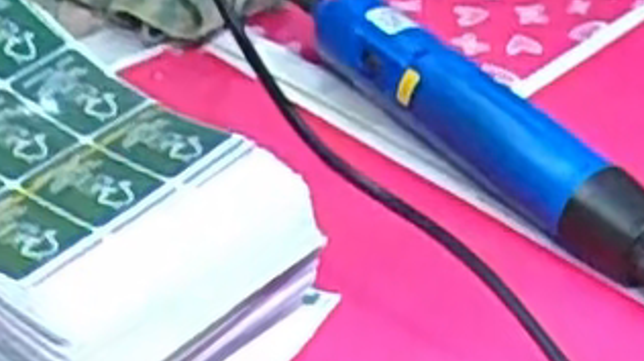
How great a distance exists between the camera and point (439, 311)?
0.516 meters

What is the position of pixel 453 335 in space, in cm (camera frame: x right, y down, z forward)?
(5.0, 5.9, 50.8)

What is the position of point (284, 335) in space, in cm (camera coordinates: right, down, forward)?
(-1.4, 5.9, 51.2)

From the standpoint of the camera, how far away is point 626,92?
629 millimetres

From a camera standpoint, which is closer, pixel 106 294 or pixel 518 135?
pixel 106 294

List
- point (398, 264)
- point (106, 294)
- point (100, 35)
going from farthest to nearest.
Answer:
point (100, 35)
point (398, 264)
point (106, 294)

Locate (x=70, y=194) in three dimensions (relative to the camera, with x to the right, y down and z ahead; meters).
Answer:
(-0.086, 0.005, 0.469)

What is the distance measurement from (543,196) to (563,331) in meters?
0.054

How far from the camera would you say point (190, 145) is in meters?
0.489

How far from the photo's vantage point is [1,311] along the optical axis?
0.441 m

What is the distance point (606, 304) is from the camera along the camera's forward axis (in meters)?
0.520

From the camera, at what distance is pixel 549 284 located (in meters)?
0.537

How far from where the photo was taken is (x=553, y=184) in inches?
20.87

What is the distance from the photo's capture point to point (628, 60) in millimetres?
653

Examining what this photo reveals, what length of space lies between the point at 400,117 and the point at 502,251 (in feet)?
0.265

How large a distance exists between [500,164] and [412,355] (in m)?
0.098

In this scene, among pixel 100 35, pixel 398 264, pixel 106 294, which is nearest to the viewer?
pixel 106 294

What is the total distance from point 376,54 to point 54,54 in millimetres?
148

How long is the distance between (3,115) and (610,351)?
0.247 m

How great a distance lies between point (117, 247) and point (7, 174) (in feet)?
0.203

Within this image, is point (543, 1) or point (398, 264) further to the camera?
point (543, 1)

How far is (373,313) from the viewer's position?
516mm
